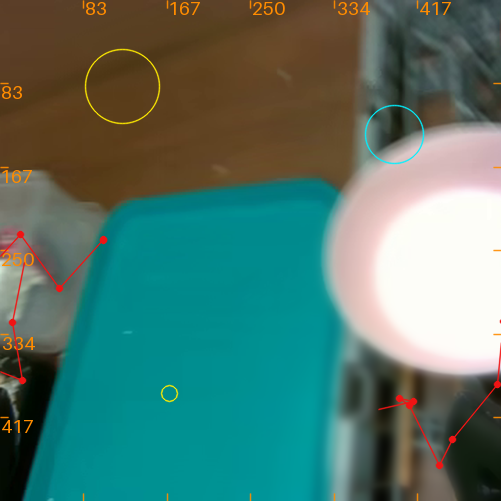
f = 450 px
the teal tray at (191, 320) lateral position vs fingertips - 3.7 cm left.
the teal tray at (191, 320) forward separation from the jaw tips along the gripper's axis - 29.2 cm.
